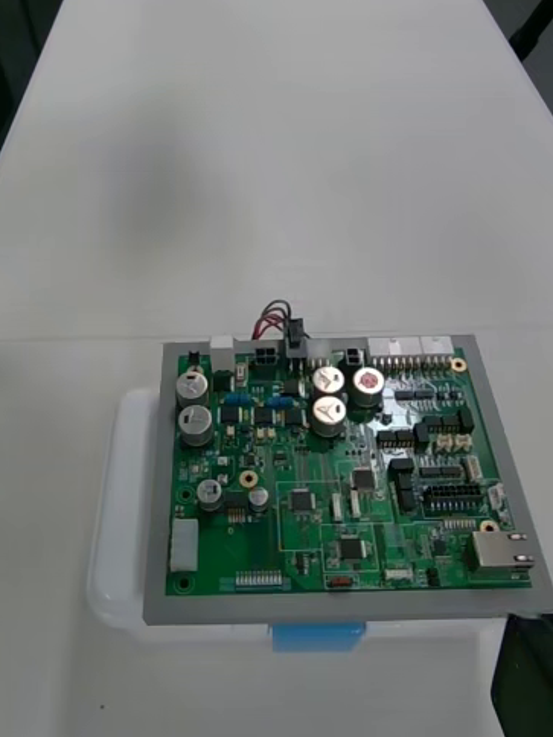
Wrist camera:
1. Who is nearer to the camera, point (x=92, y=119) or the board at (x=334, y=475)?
The board at (x=334, y=475)
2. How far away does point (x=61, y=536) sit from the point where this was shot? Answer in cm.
43.1 centimeters
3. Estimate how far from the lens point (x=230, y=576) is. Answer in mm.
291 millimeters
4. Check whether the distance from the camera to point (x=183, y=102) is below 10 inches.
No
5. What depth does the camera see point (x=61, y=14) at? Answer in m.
0.979 meters
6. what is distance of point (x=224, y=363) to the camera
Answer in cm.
35.2 centimeters
